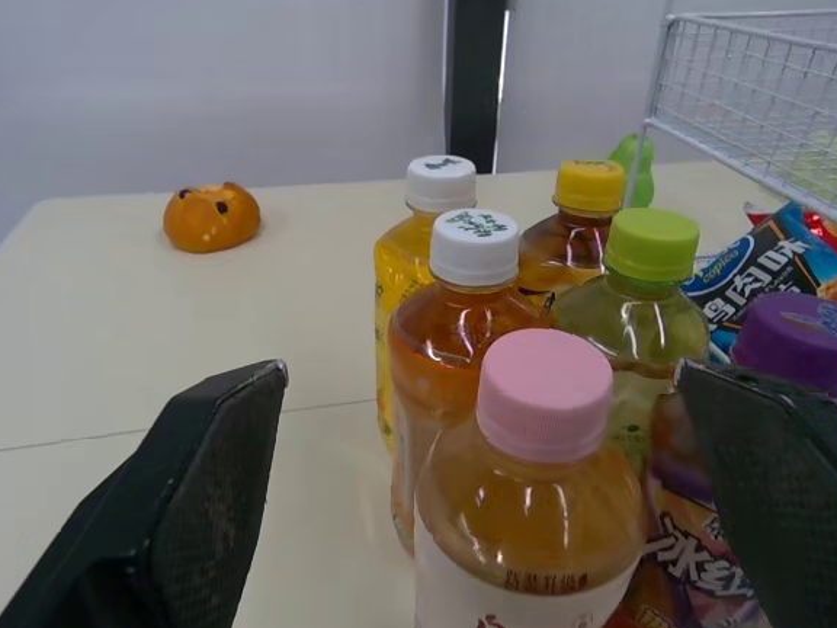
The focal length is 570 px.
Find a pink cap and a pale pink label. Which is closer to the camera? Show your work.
Pink cap: pixel (547, 380), depth ≈ 12.6 cm
Pale pink label: pixel (472, 627), depth ≈ 14.7 cm
Depths: 12.6 < 14.7
Closer: pink cap
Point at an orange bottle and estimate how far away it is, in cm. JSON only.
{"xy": [441, 330], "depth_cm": 19.4}
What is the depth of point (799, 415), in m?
0.07
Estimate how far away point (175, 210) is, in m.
0.51
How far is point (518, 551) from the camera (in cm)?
13.2
